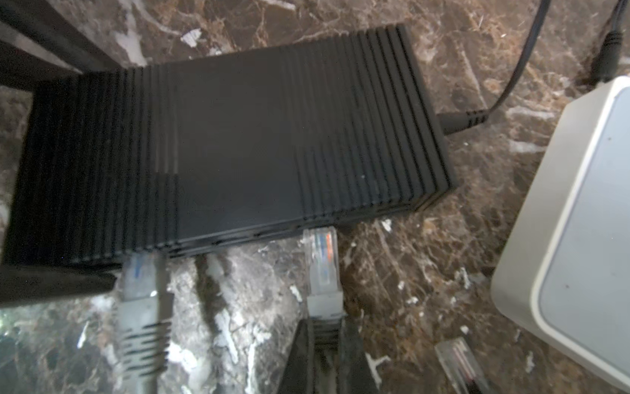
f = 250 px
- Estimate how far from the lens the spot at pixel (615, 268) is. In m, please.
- 0.087 metres
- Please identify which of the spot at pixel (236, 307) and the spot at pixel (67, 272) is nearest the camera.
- the spot at pixel (67, 272)
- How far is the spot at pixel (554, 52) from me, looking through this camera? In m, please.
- 0.122 metres
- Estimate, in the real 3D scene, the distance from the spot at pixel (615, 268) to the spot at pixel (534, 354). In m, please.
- 0.045 metres
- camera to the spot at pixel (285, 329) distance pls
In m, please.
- 0.108 metres
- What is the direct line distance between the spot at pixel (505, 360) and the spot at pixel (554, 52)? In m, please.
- 0.142 metres
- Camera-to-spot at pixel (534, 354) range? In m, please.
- 0.104 metres
